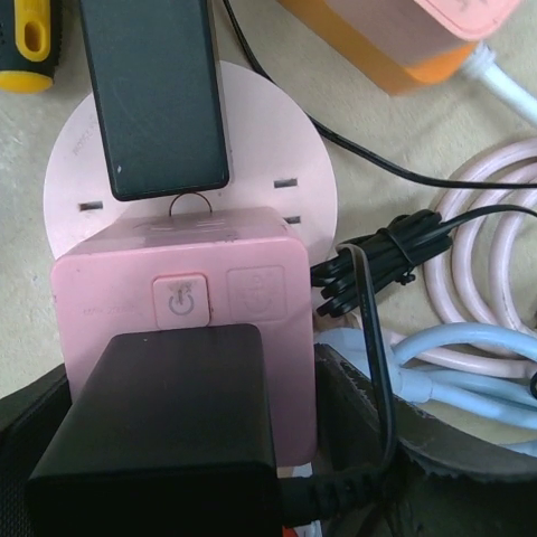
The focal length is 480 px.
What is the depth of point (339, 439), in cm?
10.6
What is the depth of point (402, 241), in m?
0.173
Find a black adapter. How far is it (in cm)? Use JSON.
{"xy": [157, 463], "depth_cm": 6.5}
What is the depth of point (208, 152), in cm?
11.6
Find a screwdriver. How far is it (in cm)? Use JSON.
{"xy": [16, 27], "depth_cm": 14.7}
